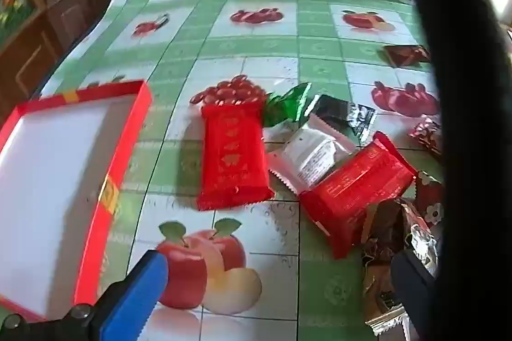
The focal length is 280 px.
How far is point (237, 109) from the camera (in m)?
0.268
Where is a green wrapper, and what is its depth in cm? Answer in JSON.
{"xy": [287, 102], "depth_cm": 25.3}
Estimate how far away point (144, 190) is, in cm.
23.4
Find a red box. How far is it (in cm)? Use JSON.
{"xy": [38, 189], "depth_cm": 22.7}
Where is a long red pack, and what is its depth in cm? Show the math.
Location: (233, 152)
Endpoints: (201, 158), (264, 152)
Size in the image = sqrt((264 - 201)**2 + (158 - 152)**2) = 63 px
Real size ~ 5.5 cm
Distance from the camera = focal length * real size / size in the image = 280 * 5.5 / 63 = 24.4 cm
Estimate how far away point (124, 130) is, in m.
0.234
